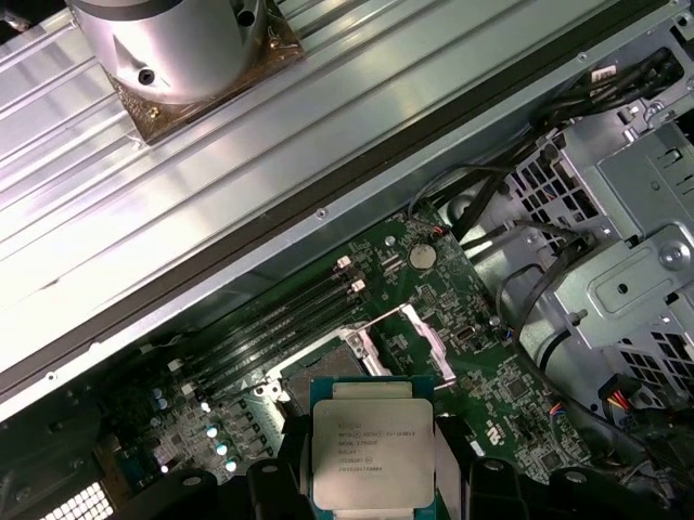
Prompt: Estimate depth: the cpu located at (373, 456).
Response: 14.4 cm.

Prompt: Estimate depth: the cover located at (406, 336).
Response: 33.0 cm.

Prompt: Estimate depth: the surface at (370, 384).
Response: 15.2 cm.

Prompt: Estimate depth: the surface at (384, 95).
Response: 36.4 cm.

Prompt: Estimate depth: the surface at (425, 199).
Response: 33.7 cm.

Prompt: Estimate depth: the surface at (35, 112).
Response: 37.9 cm.

